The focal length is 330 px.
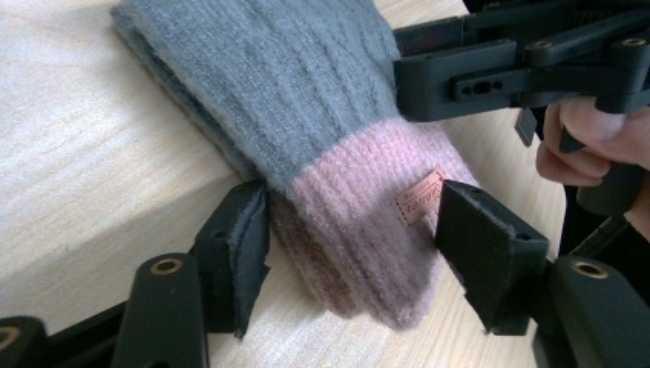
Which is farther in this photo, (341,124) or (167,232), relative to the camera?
(341,124)

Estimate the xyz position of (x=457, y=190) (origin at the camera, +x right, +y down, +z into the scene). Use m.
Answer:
(0.037, 0.002, 0.092)

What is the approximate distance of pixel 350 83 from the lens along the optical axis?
0.118 metres

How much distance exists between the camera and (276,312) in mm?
105

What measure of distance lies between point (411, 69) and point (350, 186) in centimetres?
5.0

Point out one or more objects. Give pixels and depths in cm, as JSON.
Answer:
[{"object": "pink cuff", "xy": [361, 207], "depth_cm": 10.6}]

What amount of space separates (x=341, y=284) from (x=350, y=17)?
0.099 metres

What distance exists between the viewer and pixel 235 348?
0.094 m

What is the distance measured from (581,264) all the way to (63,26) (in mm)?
137

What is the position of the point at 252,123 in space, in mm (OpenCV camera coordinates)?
(-22, -18, 100)

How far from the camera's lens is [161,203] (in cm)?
9.3

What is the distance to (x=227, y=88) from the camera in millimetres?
99

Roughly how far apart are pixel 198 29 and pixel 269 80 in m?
0.025

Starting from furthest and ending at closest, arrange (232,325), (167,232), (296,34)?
(296,34)
(167,232)
(232,325)

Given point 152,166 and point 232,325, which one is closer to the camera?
point 232,325

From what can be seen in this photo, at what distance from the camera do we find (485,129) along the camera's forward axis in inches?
9.26

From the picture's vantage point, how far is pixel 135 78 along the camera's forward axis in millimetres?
97

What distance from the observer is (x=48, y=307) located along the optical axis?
73 millimetres
